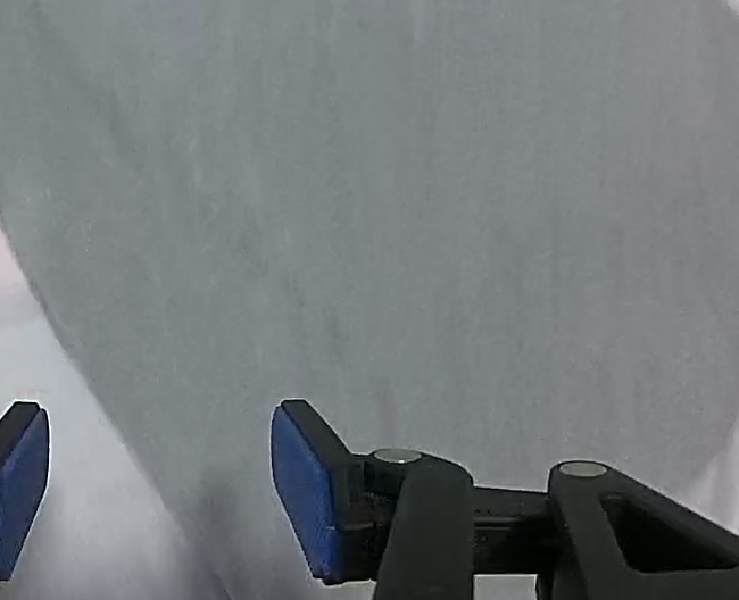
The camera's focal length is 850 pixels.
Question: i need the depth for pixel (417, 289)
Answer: about 27.5 centimetres

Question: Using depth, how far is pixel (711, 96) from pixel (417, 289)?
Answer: about 19.2 centimetres

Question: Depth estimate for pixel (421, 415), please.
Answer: about 26.9 centimetres

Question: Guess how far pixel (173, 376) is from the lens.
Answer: about 23.3 centimetres

